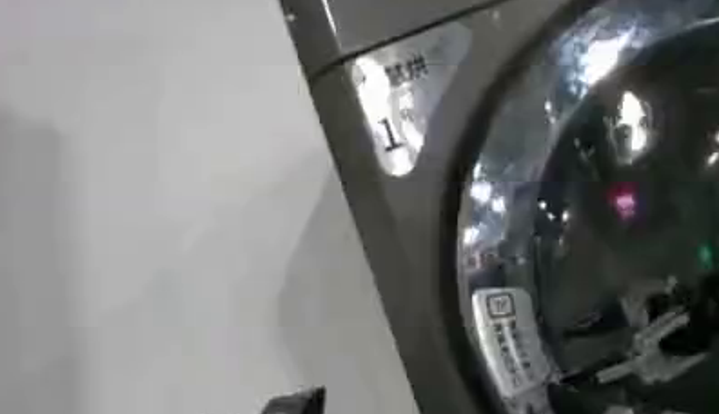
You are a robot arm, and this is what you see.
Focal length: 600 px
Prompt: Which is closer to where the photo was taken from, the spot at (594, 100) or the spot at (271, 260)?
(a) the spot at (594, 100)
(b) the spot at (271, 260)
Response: (a) the spot at (594, 100)

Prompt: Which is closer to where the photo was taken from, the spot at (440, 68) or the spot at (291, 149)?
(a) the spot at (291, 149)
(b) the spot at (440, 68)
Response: (b) the spot at (440, 68)

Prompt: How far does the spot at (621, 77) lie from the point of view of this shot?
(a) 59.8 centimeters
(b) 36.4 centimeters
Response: (a) 59.8 centimeters

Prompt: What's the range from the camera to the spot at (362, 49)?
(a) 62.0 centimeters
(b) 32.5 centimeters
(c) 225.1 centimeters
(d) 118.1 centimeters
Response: (a) 62.0 centimeters

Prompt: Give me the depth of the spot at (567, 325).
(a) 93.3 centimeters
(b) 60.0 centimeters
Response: (b) 60.0 centimeters

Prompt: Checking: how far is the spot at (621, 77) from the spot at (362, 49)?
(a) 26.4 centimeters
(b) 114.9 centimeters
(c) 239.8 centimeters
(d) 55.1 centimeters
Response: (a) 26.4 centimeters

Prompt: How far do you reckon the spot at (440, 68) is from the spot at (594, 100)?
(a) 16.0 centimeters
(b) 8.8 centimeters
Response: (a) 16.0 centimeters

